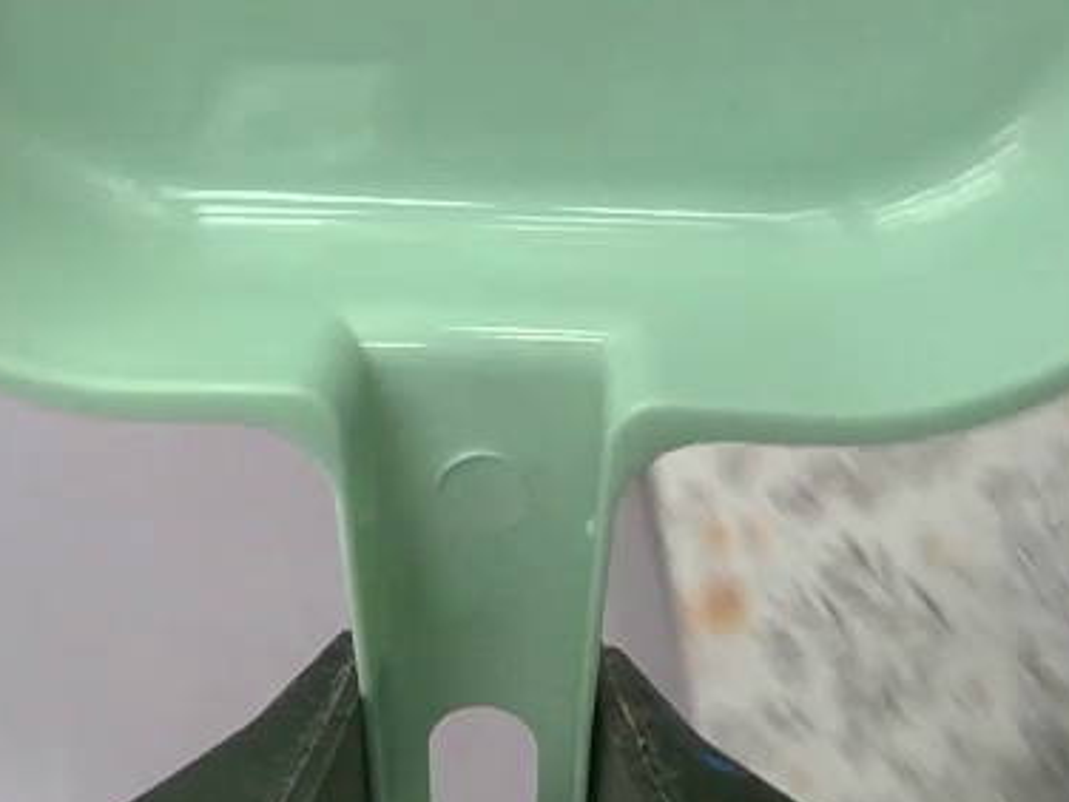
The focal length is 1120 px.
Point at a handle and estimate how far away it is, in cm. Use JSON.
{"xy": [476, 462], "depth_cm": 10.9}
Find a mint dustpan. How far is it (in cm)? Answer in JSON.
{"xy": [501, 172], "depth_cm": 12.0}
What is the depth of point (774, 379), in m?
0.106
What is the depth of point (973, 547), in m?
0.492
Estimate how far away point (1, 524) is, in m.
0.423
